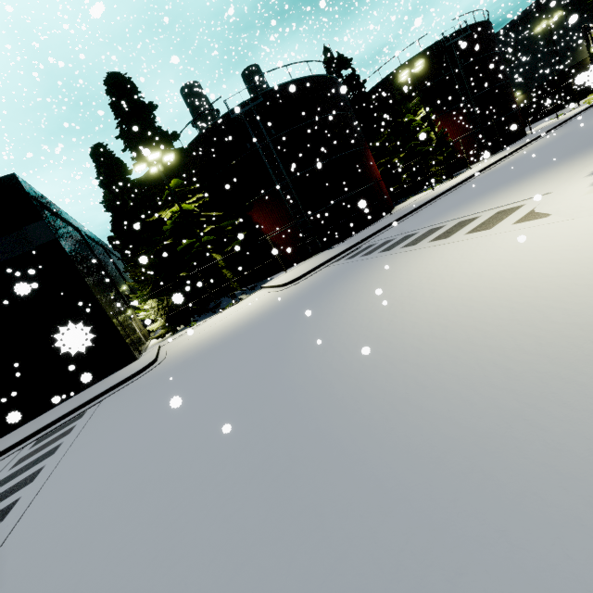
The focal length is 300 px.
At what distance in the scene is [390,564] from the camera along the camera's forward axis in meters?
2.12

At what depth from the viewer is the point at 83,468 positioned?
656cm

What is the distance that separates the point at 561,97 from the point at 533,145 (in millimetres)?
40328

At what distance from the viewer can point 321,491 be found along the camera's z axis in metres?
2.97

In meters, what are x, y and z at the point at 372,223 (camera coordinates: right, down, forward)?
(6.31, -6.08, 24.78)

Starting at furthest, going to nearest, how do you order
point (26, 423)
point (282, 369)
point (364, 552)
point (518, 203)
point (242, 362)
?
point (26, 423) > point (518, 203) > point (242, 362) > point (282, 369) > point (364, 552)

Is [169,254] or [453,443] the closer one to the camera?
[453,443]

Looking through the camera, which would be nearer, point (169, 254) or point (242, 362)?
point (242, 362)

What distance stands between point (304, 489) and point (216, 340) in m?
9.93

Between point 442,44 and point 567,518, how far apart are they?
39126 mm

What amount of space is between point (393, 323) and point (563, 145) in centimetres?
1780

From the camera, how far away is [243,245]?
2514cm

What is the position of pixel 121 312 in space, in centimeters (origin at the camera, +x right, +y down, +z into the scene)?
(-1232, 114, 2092)

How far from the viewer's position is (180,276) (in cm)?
2228

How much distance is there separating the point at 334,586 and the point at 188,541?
1.87 m

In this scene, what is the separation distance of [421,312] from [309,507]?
153 inches

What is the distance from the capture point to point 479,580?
1820mm

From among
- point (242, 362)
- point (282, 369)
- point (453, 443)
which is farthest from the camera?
point (242, 362)

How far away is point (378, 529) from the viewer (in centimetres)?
238

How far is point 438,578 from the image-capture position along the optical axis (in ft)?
6.31

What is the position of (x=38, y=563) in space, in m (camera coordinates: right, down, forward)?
(-3.61, 3.74, 4.15)

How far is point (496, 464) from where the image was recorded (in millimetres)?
2416

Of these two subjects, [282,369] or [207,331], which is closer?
[282,369]
